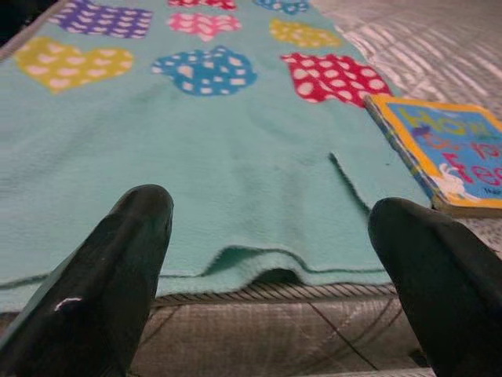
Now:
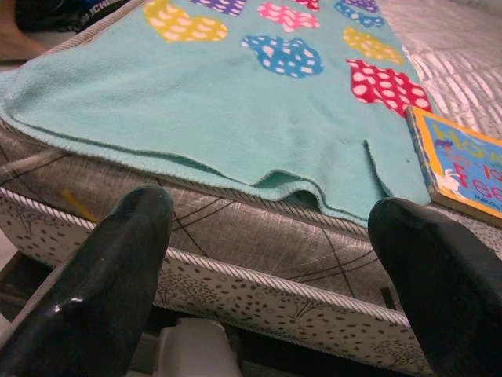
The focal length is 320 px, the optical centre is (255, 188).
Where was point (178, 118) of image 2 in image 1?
[75, 203]
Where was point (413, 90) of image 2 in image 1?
[363, 72]
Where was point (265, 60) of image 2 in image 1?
[185, 84]
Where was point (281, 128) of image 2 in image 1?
[223, 170]
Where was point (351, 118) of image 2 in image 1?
[305, 128]
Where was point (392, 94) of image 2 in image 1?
[342, 83]
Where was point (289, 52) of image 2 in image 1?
[212, 65]
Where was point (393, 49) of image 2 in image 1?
[326, 32]
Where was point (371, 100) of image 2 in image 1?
[321, 97]
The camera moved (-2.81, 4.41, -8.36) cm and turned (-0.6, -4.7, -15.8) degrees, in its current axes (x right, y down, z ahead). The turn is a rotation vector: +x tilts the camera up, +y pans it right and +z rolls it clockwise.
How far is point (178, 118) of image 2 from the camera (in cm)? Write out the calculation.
Match in image 1: (75, 203)
Lens distortion: small
Corrected for the turn = (75, 203) rotated by (0.6, 4.7, 15.8) degrees = (111, 155)
Shift in x = 111 - 178 = -67 px
Pixels from centre = 111 - 255 = -144 px
Depth = (focal length * move right - pixels from centre * move ahead) / shift = (320 * (-2.81) - (-144) * (-8.36)) / (-67) = (-899.2 - 1203.84) / (-67) = -2103.04 / (-67) = 31.4 cm
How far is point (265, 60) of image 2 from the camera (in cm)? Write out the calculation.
Match in image 1: (185, 84)
Lens distortion: small
Corrected for the turn = (185, 84) rotated by (0.6, 4.7, 15.8) degrees = (243, 70)
Shift in x = 243 - 265 = -22 px
Pixels from centre = 243 - 255 = -12 px
Depth = (focal length * move right - pixels from centre * move ahead) / shift = (320 * (-2.81) - (-12) * (-8.36)) / (-22) = (-899.2 - 100.32) / (-22) = -999.52 / (-22) = 45.4 cm
